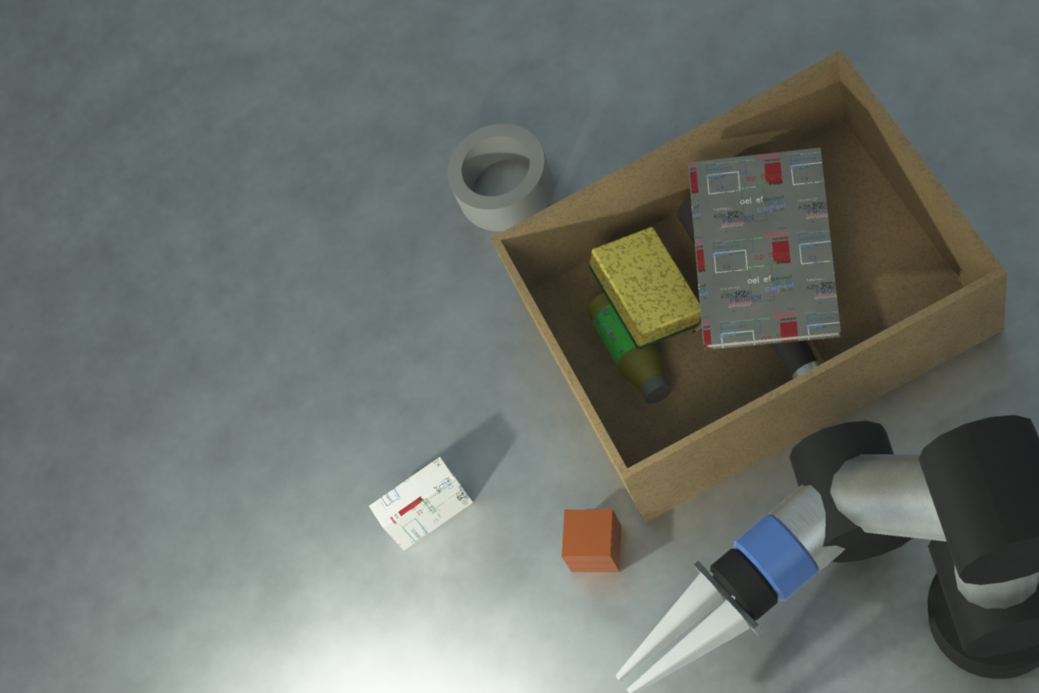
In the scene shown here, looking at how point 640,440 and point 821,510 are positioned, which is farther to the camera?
point 640,440

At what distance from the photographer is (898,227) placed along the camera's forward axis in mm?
1711

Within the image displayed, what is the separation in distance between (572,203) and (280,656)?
1.767ft

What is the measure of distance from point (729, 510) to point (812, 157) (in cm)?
35.5

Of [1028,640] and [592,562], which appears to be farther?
[592,562]

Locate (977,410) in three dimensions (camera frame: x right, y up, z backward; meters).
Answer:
(0.441, -0.061, -1.611)

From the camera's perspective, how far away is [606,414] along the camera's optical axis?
169.6 cm

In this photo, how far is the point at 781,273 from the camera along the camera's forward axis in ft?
5.29

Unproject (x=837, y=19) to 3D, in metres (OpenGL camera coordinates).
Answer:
(0.350, 0.360, -1.841)

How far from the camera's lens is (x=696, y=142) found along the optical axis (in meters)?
1.69

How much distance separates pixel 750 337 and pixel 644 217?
0.22 m

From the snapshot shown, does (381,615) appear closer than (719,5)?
Yes

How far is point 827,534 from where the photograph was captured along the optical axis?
1.47 meters

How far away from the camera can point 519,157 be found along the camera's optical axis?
185.0 cm

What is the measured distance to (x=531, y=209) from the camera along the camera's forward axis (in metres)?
1.80

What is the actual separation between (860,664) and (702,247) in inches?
16.61

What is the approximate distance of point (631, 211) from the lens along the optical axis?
173.8cm
